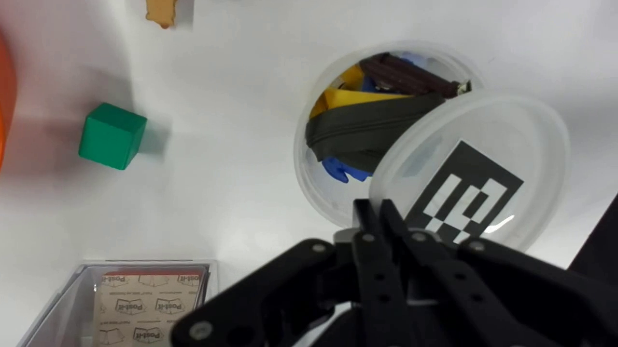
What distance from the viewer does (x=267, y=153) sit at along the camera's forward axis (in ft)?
0.897

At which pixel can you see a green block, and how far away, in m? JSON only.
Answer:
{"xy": [111, 137], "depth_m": 0.225}

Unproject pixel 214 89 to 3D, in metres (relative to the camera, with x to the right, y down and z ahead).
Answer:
(-0.068, -0.061, 0.247)

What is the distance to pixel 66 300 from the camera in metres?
0.274

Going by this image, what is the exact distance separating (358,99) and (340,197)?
120 mm

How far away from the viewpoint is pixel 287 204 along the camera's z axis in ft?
0.975

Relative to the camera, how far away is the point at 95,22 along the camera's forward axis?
0.221 metres

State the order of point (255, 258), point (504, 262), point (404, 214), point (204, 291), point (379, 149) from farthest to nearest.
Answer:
point (255, 258) → point (204, 291) → point (379, 149) → point (404, 214) → point (504, 262)

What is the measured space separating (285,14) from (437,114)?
130 millimetres

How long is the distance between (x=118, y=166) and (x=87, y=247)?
0.372 feet

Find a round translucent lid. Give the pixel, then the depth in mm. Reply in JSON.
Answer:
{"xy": [526, 130], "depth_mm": 171}

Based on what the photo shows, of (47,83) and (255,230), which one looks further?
(255,230)

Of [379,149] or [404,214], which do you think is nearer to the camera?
[404,214]

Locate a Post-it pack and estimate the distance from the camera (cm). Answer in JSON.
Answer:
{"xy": [145, 308], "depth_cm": 29.3}

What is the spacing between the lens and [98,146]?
22.7cm

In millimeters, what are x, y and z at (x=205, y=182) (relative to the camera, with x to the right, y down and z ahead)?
(-85, 5, 281)

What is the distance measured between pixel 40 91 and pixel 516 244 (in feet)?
1.039

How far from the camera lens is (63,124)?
0.249 meters

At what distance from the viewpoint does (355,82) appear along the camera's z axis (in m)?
0.232

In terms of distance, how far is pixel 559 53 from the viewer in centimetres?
25.6

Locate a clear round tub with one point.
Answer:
(302, 169)
